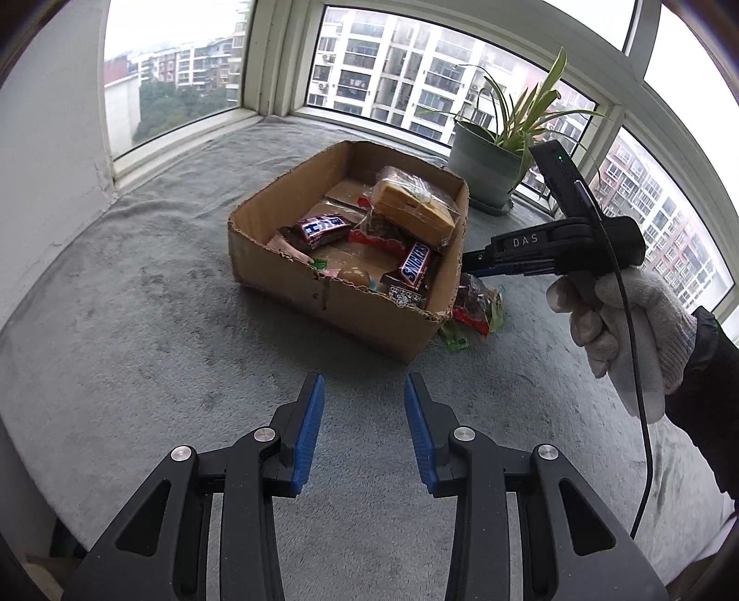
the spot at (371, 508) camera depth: 5.5 inches
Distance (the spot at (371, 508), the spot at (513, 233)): 7.8 inches
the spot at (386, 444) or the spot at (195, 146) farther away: The spot at (195, 146)
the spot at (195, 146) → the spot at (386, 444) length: 20.6 inches
